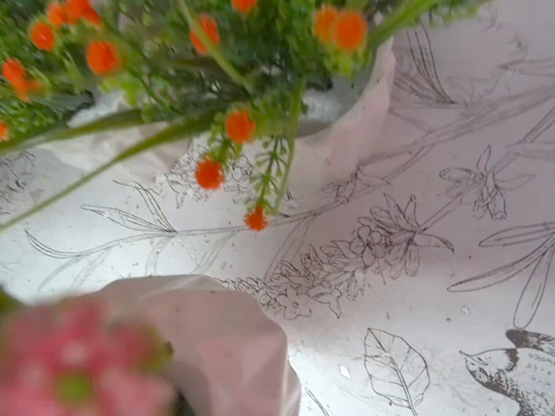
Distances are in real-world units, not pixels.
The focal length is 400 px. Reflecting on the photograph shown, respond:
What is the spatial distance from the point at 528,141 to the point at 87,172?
292mm

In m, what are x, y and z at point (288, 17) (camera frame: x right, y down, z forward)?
(0.002, -0.054, 0.127)

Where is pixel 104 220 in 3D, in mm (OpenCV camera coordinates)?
(-133, 9, 291)

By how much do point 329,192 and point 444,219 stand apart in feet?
0.223

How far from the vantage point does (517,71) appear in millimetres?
250

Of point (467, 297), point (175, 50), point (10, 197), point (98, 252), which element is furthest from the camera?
point (10, 197)

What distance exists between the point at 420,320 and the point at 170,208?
0.579 feet

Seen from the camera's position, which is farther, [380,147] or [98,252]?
[98,252]

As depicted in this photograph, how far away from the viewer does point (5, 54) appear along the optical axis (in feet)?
0.477

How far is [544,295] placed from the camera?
0.760ft

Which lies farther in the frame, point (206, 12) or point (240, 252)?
point (240, 252)

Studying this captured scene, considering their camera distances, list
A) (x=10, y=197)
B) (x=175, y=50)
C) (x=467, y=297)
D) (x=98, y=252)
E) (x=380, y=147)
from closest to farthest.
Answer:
(x=175, y=50), (x=467, y=297), (x=380, y=147), (x=98, y=252), (x=10, y=197)

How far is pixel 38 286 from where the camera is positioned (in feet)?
0.969

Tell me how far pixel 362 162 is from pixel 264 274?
9.1cm

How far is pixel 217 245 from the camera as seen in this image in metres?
0.271

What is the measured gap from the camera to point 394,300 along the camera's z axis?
24.5cm

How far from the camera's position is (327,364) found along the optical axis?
0.810 ft

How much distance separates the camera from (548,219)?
0.776 ft

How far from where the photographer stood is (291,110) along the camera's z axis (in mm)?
136

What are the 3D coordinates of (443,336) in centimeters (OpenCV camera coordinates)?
(9.4, 6.9, 23.8)

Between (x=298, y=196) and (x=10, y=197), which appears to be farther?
(x=10, y=197)

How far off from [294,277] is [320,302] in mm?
22

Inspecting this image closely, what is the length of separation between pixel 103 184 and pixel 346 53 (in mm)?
241
